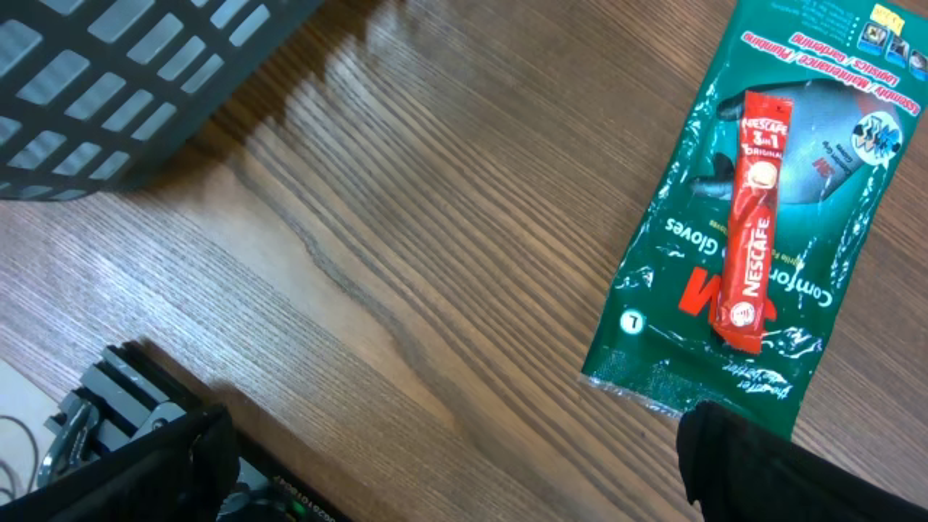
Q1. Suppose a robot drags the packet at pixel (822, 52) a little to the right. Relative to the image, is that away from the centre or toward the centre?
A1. away from the centre

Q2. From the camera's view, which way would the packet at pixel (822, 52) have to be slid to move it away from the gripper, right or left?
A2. right

